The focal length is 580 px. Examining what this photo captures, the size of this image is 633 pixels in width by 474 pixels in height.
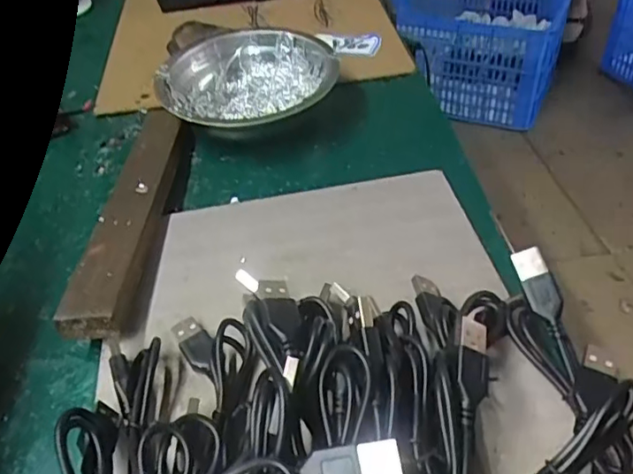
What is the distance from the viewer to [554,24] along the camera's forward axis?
1.138 m

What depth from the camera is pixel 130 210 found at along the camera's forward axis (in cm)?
32.8

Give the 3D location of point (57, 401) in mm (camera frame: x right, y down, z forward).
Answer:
(-121, 77, 271)

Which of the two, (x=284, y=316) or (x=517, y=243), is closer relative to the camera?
(x=284, y=316)

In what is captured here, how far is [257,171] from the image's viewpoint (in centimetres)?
38.3

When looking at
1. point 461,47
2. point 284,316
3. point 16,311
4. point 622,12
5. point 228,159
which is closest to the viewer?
point 284,316

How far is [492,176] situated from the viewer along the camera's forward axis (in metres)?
1.220

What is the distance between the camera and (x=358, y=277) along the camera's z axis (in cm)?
30.2

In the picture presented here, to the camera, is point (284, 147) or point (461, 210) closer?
point (461, 210)

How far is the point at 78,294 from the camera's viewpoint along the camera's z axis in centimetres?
27.9

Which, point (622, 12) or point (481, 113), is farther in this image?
point (481, 113)

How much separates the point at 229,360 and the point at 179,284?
0.060m

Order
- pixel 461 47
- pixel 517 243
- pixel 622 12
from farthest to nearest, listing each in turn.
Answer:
pixel 517 243 → pixel 461 47 → pixel 622 12

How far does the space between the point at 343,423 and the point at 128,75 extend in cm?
37.5

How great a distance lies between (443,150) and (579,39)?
1.089m

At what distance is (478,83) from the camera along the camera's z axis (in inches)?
45.33

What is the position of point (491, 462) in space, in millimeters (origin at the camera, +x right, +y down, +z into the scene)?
(69, 88, 226)

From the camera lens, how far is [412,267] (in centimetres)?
30.0

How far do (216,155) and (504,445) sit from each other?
0.260 m

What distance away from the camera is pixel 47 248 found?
1.134 ft

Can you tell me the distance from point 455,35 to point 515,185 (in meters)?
0.333

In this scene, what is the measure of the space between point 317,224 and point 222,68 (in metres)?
0.175

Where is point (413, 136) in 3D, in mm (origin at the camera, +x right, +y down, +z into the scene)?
(64, -67, 385)
